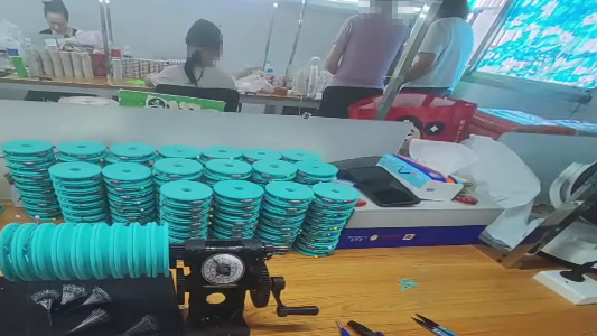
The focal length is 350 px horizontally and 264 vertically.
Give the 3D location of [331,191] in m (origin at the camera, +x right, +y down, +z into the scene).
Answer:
(0.053, 0.054, 0.627)

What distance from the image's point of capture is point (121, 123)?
2.768 ft

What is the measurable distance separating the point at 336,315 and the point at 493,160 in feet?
2.030

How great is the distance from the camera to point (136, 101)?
1161 millimetres

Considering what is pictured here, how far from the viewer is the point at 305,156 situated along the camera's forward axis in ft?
2.498

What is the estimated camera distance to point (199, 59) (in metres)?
1.868

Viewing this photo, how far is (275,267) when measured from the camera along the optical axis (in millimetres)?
586

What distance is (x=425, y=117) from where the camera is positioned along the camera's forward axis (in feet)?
4.265

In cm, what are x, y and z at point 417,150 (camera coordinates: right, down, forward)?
(23.8, -3.4, 84.8)

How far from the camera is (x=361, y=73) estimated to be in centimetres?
246.0

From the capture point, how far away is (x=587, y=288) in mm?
708

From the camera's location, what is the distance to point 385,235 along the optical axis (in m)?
0.733

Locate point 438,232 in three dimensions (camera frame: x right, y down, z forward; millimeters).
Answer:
(288, 182, 791)
